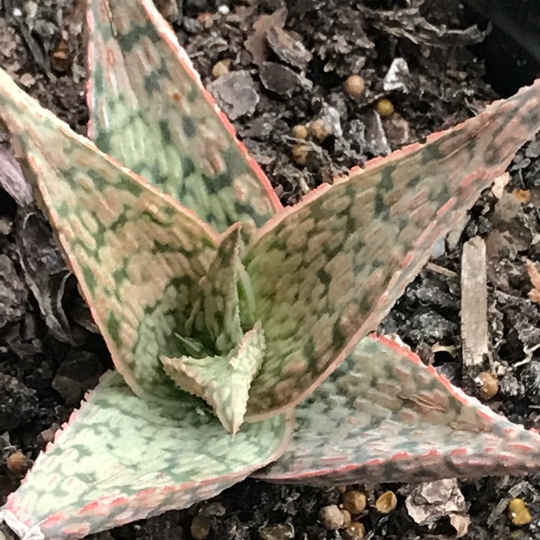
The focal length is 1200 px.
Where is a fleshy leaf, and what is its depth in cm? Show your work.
Position in the image: (220, 297)
Edge pixels: (212, 348), (233, 225)
Apparent size = √((233 − 212)² + (348 − 225)²) = 125 px
True size ≈ 1.8 cm
Depth = focal length × true size ÷ apparent size = 1200 × 1.8 ÷ 125 = 17.3 cm
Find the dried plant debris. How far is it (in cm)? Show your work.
Position in the image: (45, 270)
Edge pixels: (27, 211), (65, 342)
Apparent size = √((65 − 27)² + (342 − 211)²) = 136 px
True size ≈ 2.4 cm
Depth = focal length × true size ÷ apparent size = 1200 × 2.4 ÷ 136 = 21.2 cm
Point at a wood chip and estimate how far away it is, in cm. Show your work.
Position in the image: (474, 307)
Edge pixels: (473, 377), (476, 236)
Apparent size = √((476 − 473)² + (377 − 236)²) = 141 px
True size ≈ 2.6 cm
Depth = focal length × true size ÷ apparent size = 1200 × 2.6 ÷ 141 = 22.1 cm
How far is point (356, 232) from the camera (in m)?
0.164
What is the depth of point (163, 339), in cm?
17.9
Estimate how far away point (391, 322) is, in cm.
21.9
